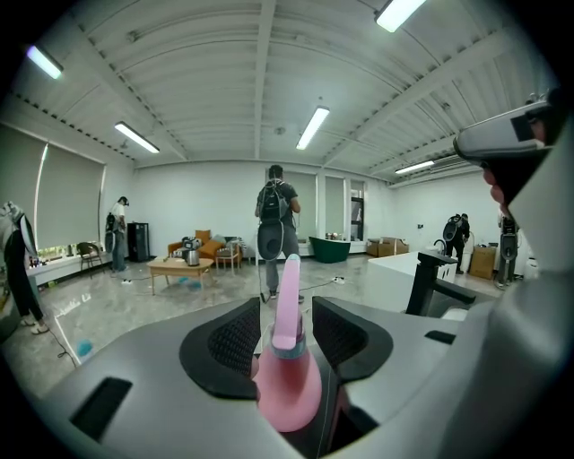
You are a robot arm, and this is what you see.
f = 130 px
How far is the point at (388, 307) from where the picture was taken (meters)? about 1.089 meters
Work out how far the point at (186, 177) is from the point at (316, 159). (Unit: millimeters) about 3662 millimeters
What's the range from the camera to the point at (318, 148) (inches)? about 121.3 inches
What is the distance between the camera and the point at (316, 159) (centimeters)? about 361.4 centimeters
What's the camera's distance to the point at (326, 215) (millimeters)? about 4128 millimeters
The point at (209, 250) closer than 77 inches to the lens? no
